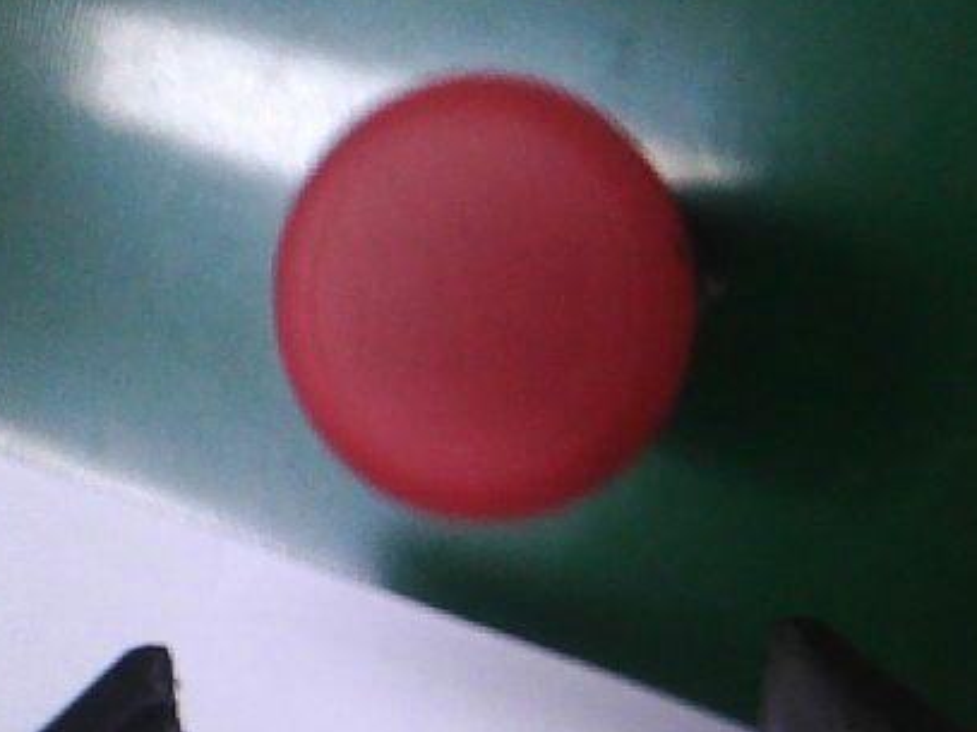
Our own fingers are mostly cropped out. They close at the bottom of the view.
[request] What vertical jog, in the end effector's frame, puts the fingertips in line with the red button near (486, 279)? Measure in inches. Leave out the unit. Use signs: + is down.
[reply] -1.7
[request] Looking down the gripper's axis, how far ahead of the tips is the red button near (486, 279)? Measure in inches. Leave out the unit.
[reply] 0.2
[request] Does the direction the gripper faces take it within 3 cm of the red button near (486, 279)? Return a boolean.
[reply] False
